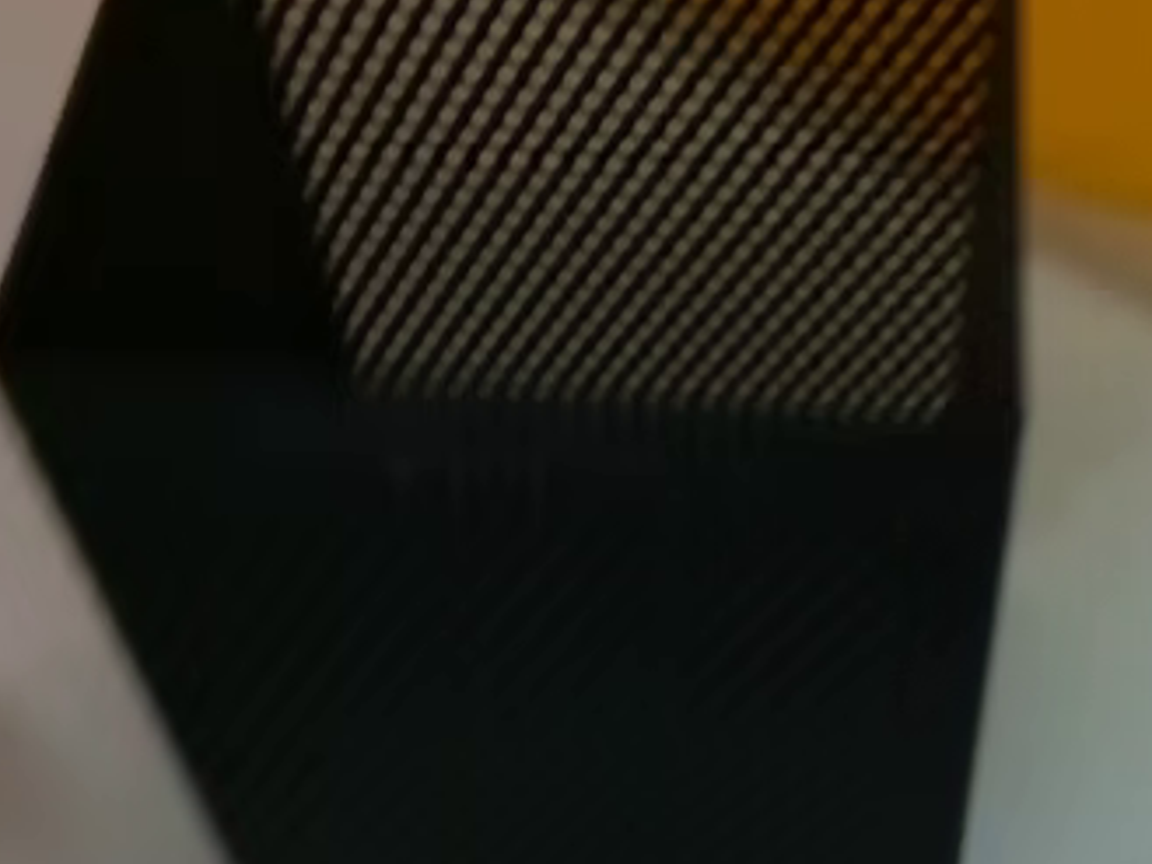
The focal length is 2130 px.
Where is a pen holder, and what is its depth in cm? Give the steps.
Location: (614, 543)
Opposite edges: (22, 442), (1017, 442)
Span in pixels = 1017 - 22 = 995 px
Physical span ≈ 7.0 cm
Depth = focal length · physical span / span in pixels = 2130 · 7.0 / 995 = 15.0 cm
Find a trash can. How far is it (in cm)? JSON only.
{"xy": [628, 683], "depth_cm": 17.5}
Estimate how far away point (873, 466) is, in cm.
15.0
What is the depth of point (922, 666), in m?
0.17
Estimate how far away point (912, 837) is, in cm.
19.5
